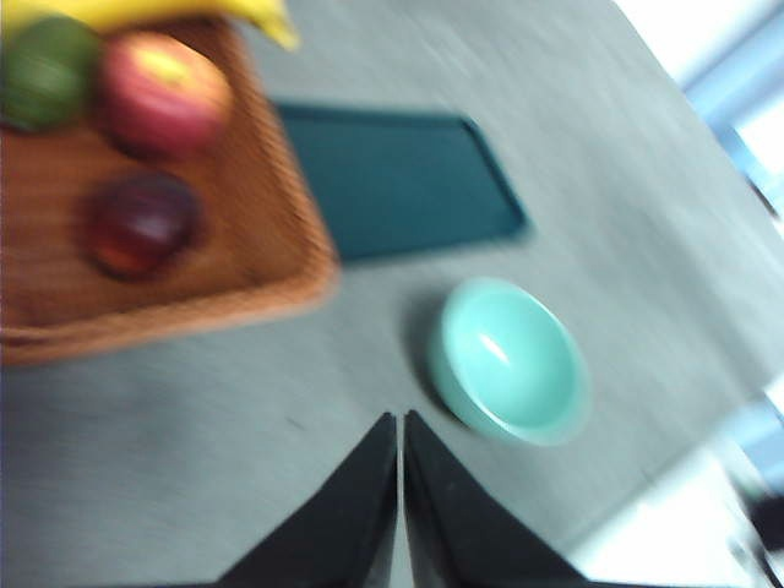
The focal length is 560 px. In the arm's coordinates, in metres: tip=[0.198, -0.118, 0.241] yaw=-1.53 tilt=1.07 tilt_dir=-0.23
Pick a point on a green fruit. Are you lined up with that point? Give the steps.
Green fruit: pixel (50, 60)
Going straight down, the gripper lands: below the image
Error right in the image: about -0.155 m
Error up in the image: about 0.248 m
Image right, in the arm's axes = (cos(yaw), sin(yaw)) = (cos(-1.53), sin(-1.53)) = (0.041, -0.999)
Image up, in the arm's axes = (-sin(yaw), cos(yaw)) = (0.999, 0.041)
Move = error right * image right + error up * image up = -0.155 * (0.041, -0.999) + 0.248 * (0.999, 0.041) = (0.241, 0.165) m
Target = tip + move = (0.198, -0.118) + (0.241, 0.165) = (0.439, 0.047) m
Length of the move = sqrt(0.241^2 + 0.165^2) = 0.292 m
Lined up (within 0.02 m)? 0.292 >= 0.02, so no
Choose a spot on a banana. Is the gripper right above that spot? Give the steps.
Banana: pixel (276, 25)
Going straight down, the gripper lands: below the image
Error right in the image: about -0.043 m
Error up in the image: about 0.315 m
Image right, in the arm's axes = (cos(yaw), sin(yaw)) = (cos(-1.53), sin(-1.53)) = (0.041, -0.999)
Image up, in the arm's axes = (-sin(yaw), cos(yaw)) = (0.999, 0.041)
Move = error right * image right + error up * image up = -0.043 * (0.041, -0.999) + 0.315 * (0.999, 0.041) = (0.313, 0.056) m
Target = tip + move = (0.198, -0.118) + (0.313, 0.056) = (0.511, -0.062) m
Length of the move = sqrt(0.313^2 + 0.056^2) = 0.318 m
Lined up (within 0.02 m)? 0.318 >= 0.02, so no
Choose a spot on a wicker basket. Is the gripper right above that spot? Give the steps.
Wicker basket: pixel (262, 262)
Going straight down, the gripper lands: below the image
Error right in the image: about -0.011 m
Error up in the image: about 0.187 m
Image right, in the arm's axes = (cos(yaw), sin(yaw)) = (cos(-1.53), sin(-1.53)) = (0.041, -0.999)
Image up, in the arm's axes = (-sin(yaw), cos(yaw)) = (0.999, 0.041)
Move = error right * image right + error up * image up = -0.011 * (0.041, -0.999) + 0.187 * (0.999, 0.041) = (0.186, 0.019) m
Target = tip + move = (0.198, -0.118) + (0.186, 0.019) = (0.384, -0.099) m
Length of the move = sqrt(0.186^2 + 0.019^2) = 0.187 m
Lined up (within 0.02 m)? 0.187 >= 0.02, so no
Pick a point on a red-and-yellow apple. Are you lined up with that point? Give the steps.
Red-and-yellow apple: pixel (167, 97)
Going straight down, the gripper lands: below the image
Error right in the image: about -0.091 m
Error up in the image: about 0.242 m
Image right, in the arm's axes = (cos(yaw), sin(yaw)) = (cos(-1.53), sin(-1.53)) = (0.041, -0.999)
Image up, in the arm's axes = (-sin(yaw), cos(yaw)) = (0.999, 0.041)
Move = error right * image right + error up * image up = -0.091 * (0.041, -0.999) + 0.242 * (0.999, 0.041) = (0.238, 0.101) m
Target = tip + move = (0.198, -0.118) + (0.238, 0.101) = (0.436, -0.017) m
Length of the move = sqrt(0.238^2 + 0.101^2) = 0.259 m
Lined up (within 0.02 m)? 0.259 >= 0.02, so no
